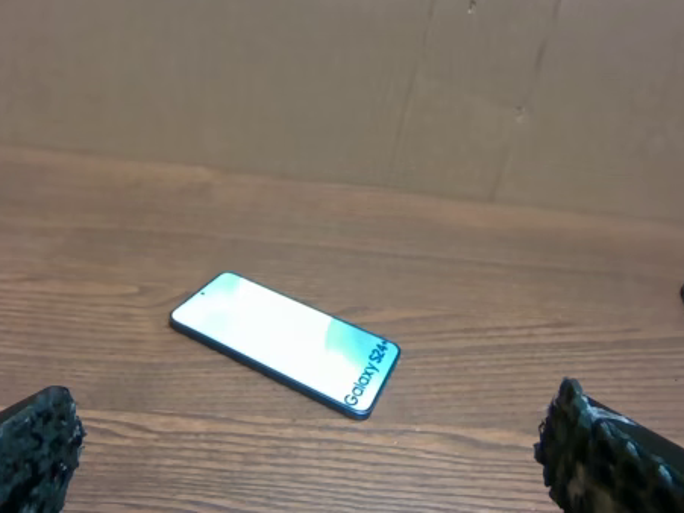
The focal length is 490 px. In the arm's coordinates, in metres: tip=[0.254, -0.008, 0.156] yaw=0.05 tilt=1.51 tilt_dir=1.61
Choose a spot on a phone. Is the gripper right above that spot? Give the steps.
Phone: at (323, 355)
Where the gripper would land: below the image
Error right in the image ≈ 0.030 m
Error up in the image ≈ 0.192 m
Image right, in the arm's axes = (cos(yaw), sin(yaw)) = (cos(0.05), sin(0.05)) = (0.999, 0.050)
Image up, in the arm's axes = (-sin(yaw), cos(yaw)) = (-0.050, 0.999)
Move = error right · image right + error up · image up = 0.030 · (0.999, 0.050) + 0.192 · (-0.050, 0.999) = (0.020, 0.193) m
Goal = tip + move = (0.254, -0.008) + (0.020, 0.193) = (0.274, 0.185) m
Distance to move = √(0.020² + 0.193²) = 0.194 m
Lined up (within 0.02 m)? 0.194 ≥ 0.02, so no
